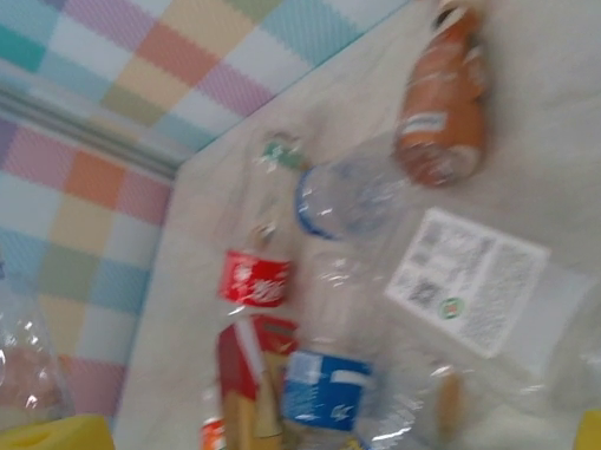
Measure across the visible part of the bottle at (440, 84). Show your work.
True size ~ 5.4 cm
Edge pixels: (408, 84), (486, 85)
Size in pixels = sqrt((486 - 408)**2 + (85 - 84)**2) = 78 px
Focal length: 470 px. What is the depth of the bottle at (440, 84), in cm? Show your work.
Depth = focal length * true size / size in pixels = 470 * 5.4 / 78 = 32.5 cm
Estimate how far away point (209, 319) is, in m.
0.58
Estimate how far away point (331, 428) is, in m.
0.30
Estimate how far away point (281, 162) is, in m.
0.46
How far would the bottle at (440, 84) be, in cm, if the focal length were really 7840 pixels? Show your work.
Depth = focal length * true size / size in pixels = 7840 * 5.4 / 78 = 542.8 cm
